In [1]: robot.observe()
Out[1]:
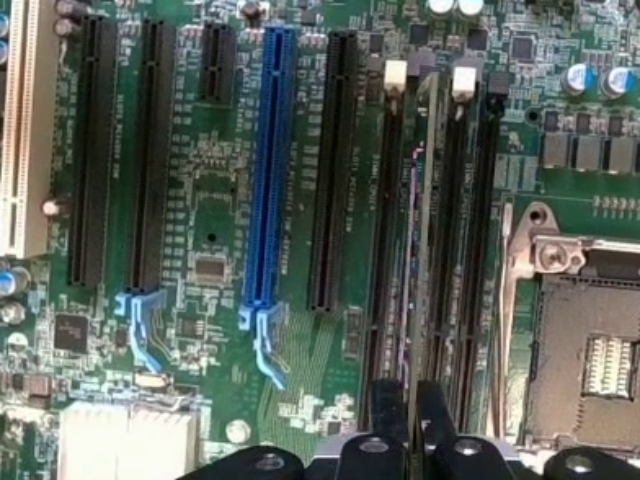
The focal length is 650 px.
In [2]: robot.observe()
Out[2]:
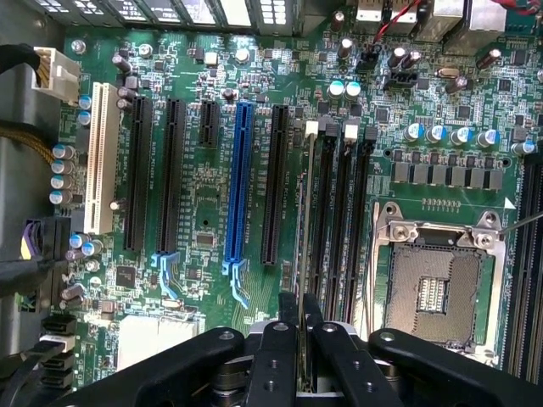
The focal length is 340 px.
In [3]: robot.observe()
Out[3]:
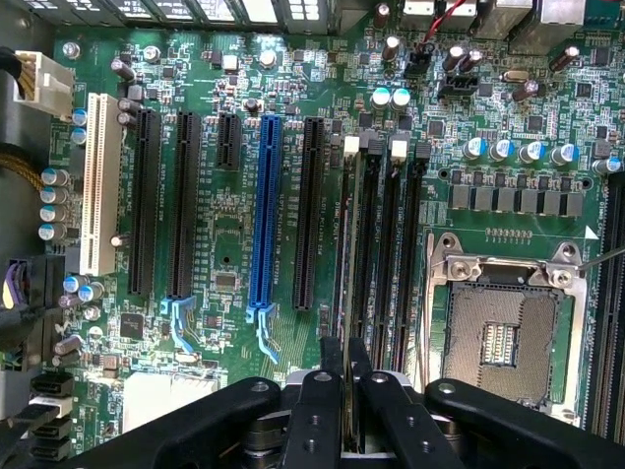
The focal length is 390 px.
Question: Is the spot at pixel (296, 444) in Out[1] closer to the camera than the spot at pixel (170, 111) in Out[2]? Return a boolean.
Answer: False

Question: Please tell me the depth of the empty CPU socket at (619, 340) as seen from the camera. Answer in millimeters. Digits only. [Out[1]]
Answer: 204

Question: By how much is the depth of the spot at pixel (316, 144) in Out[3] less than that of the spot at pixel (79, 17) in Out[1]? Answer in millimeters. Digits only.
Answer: 31

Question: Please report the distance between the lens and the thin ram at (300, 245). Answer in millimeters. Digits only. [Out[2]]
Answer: 194

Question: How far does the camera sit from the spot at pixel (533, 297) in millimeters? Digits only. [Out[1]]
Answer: 206

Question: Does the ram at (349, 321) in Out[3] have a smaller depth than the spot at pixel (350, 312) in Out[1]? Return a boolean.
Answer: True

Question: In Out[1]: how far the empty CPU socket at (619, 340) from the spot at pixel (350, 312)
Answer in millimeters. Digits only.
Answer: 88

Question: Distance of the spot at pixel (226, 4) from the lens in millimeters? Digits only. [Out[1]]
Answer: 212

